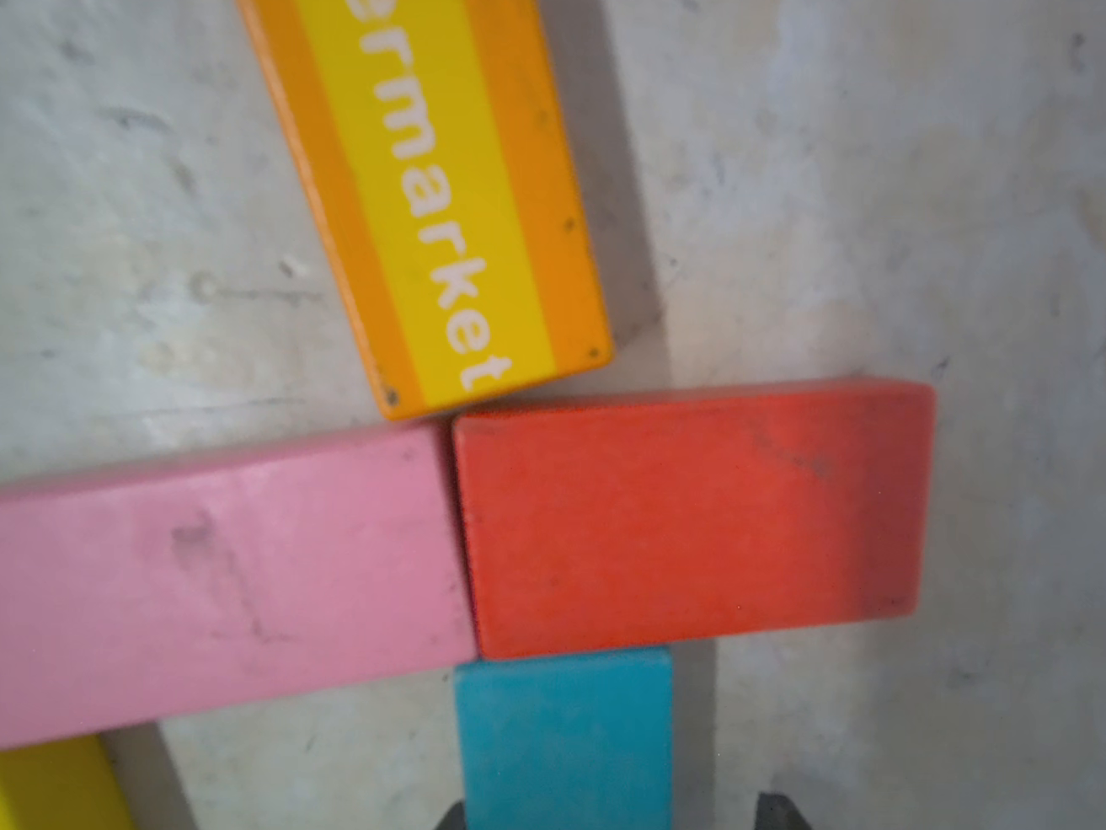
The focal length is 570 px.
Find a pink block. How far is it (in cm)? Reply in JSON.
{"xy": [132, 595], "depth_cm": 6.5}
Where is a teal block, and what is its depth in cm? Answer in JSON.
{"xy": [564, 721], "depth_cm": 7.4}
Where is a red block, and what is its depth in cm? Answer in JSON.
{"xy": [665, 518], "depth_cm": 6.9}
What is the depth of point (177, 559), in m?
0.07
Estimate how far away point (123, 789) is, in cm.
8.6
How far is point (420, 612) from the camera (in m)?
0.07
